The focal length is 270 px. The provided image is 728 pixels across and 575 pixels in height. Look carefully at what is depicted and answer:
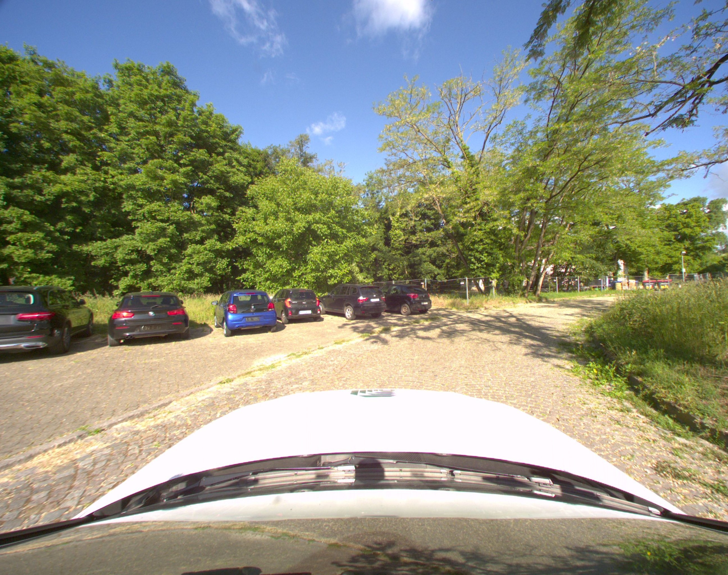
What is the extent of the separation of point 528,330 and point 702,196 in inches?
4049

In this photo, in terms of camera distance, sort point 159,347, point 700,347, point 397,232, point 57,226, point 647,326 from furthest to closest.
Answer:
point 397,232 > point 57,226 > point 159,347 > point 647,326 > point 700,347

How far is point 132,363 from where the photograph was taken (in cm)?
580

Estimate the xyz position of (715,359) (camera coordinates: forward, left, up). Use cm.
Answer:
(403, -513, -108)

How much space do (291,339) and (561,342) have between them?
749cm

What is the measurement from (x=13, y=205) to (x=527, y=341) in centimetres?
2558

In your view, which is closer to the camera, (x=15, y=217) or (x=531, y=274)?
(x=15, y=217)

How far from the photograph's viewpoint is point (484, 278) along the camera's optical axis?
832 inches

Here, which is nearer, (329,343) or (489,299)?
(329,343)

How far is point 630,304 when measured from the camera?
7.61m

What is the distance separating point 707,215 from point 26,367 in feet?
357

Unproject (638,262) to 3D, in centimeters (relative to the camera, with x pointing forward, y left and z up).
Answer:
(3899, -3853, 326)

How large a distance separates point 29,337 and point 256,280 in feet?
51.5

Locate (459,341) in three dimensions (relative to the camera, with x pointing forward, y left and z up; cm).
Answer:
(736, -243, -149)

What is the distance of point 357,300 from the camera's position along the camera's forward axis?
12281 millimetres

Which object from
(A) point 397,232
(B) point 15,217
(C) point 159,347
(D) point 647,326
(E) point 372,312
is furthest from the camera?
(A) point 397,232

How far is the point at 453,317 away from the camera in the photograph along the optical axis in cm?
1320

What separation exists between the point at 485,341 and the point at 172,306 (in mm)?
8702

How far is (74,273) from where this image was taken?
16330 mm

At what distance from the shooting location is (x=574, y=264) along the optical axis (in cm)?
2841

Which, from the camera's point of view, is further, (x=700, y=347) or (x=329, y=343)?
(x=329, y=343)

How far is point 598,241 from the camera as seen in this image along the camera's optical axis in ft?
94.6

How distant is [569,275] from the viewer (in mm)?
29198
